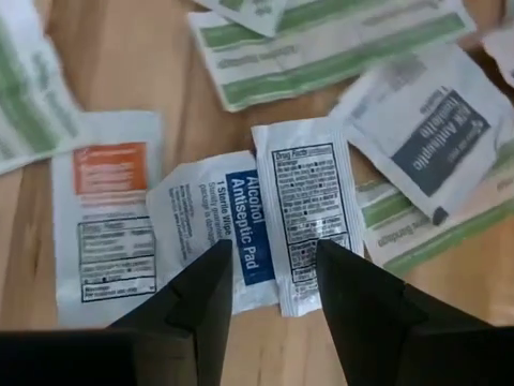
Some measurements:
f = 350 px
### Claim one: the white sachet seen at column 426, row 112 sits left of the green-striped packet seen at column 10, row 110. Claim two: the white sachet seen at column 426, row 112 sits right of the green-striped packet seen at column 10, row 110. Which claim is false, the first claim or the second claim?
The first claim

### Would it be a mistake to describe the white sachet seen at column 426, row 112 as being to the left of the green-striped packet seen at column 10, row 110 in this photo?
Yes

